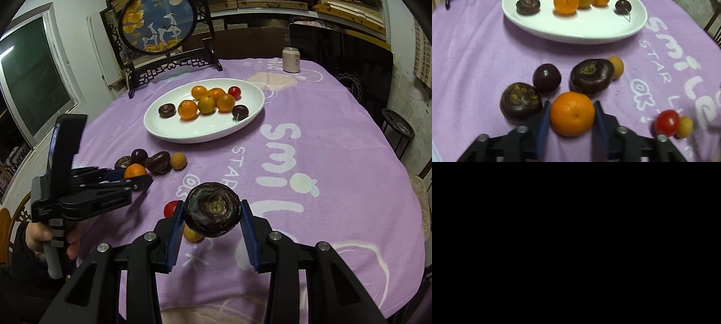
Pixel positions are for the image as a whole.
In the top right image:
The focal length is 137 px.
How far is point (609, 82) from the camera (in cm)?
12.0
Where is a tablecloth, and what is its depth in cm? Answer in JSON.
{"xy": [461, 53], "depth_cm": 15.4}
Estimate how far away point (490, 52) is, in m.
0.159
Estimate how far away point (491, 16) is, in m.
0.202
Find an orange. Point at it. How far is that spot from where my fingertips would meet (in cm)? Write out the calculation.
Where the fingertips would meet: at (571, 104), depth ~ 13.1 cm
Orange: at (572, 114), depth ~ 9.9 cm
Forward = object depth - fingertip depth = 9.9 - 13.1 = -3.2 cm
Right of the fingertips ~ 0.1 cm
Down from the fingertips ~ -0.1 cm
Straight-line distance = sqrt(forward**2 + right**2 + down**2) = sqrt((-3.2)**2 + 0.1**2 + (-0.1)**2) = 3.2 cm
